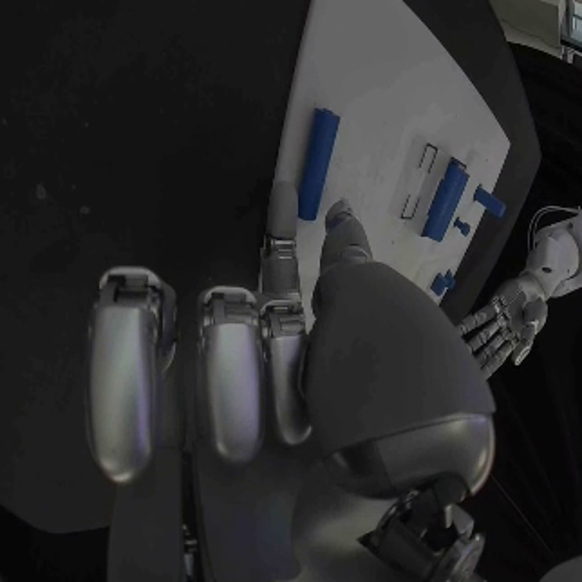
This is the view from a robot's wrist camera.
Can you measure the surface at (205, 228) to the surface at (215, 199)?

0.014 meters.

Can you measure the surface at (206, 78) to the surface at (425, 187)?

0.181 meters.

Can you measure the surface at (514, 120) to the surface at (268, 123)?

0.413 meters.

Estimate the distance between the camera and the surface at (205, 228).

0.125 meters.

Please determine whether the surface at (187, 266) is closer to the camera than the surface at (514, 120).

Yes.

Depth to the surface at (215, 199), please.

0.120 meters.

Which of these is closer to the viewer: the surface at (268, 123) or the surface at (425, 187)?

The surface at (268, 123).

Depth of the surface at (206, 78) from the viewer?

0.087 meters.

